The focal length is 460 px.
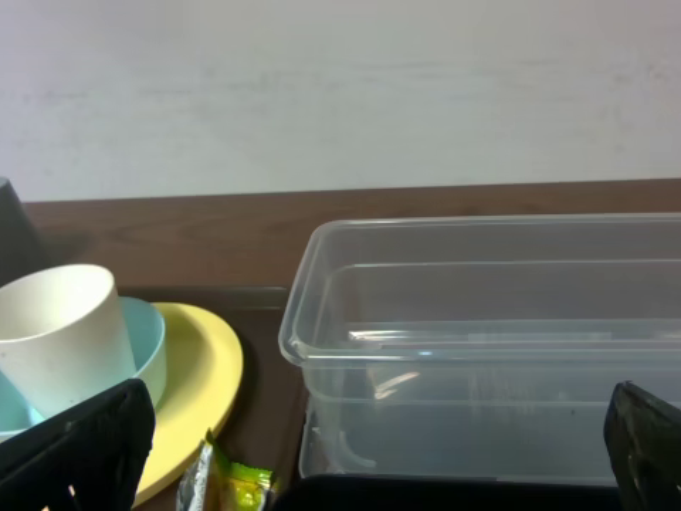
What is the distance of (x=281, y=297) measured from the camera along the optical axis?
1.349 ft

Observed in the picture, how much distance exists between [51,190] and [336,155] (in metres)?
0.406

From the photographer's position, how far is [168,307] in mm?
391

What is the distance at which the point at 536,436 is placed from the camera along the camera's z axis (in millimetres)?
231

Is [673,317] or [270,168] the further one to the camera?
[270,168]

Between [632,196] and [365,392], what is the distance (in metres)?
0.472

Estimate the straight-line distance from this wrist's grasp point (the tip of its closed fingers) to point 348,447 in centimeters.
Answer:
18.0

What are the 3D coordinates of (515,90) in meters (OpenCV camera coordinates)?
(0.206, -0.194, 0.525)

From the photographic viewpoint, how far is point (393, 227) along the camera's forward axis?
30.6 cm

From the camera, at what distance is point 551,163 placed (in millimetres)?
564

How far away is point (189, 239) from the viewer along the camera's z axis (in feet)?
1.756

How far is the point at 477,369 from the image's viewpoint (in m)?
0.203

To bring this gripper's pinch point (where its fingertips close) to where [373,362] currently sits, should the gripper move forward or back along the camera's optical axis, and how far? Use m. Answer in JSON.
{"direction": "forward", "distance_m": 0.106}

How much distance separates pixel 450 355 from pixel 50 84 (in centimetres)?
61.6

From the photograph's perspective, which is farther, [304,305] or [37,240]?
[37,240]

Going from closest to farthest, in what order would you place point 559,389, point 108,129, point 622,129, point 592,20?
point 559,389, point 592,20, point 622,129, point 108,129

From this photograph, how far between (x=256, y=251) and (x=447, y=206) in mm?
230

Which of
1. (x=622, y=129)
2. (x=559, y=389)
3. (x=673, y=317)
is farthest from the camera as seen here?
(x=622, y=129)

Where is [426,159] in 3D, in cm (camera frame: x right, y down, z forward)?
(11.0, -12.2, 58.0)

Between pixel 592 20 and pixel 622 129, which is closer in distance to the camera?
pixel 592 20

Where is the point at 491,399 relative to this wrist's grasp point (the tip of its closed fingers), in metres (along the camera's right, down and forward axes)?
(0.066, 0.035, 0.121)

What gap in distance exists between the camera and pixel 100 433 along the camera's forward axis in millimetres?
78

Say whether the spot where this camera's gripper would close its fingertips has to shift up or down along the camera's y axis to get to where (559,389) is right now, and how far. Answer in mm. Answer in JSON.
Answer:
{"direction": "down", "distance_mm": 28}

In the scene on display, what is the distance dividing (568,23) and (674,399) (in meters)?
0.435

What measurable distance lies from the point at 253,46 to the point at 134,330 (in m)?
0.362

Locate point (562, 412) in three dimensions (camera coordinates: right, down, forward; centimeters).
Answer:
(10.9, 7.7, 21.8)

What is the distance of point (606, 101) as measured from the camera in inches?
20.38
